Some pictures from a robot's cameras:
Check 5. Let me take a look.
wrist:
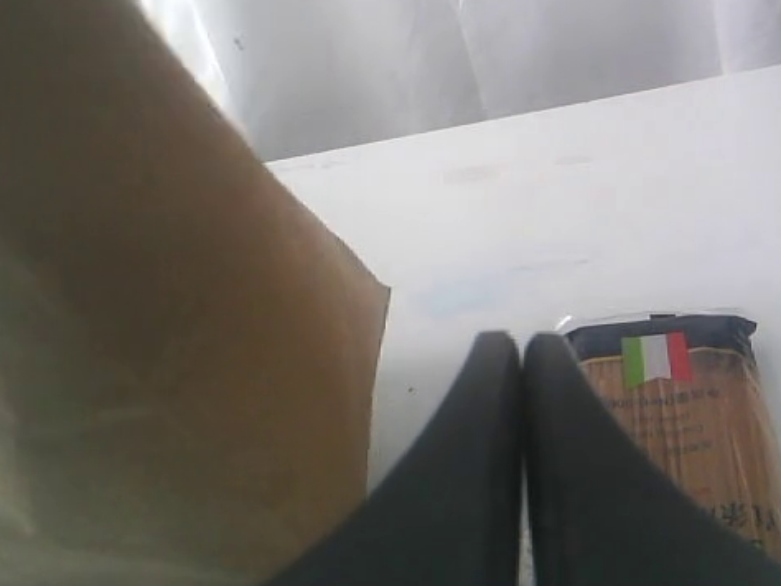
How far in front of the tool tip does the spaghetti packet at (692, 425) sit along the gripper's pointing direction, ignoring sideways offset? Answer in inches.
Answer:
Looks like 6.4 inches.
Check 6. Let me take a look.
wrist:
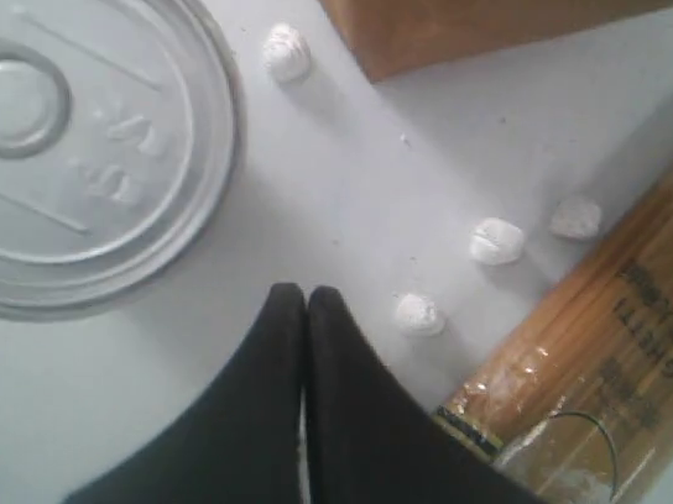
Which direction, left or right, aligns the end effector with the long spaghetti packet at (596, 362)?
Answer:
Right, judging by the image.
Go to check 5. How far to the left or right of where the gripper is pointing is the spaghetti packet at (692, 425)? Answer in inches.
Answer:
Maybe 2.8 inches right.
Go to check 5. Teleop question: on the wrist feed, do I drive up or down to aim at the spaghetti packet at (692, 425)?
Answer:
Direction: down.
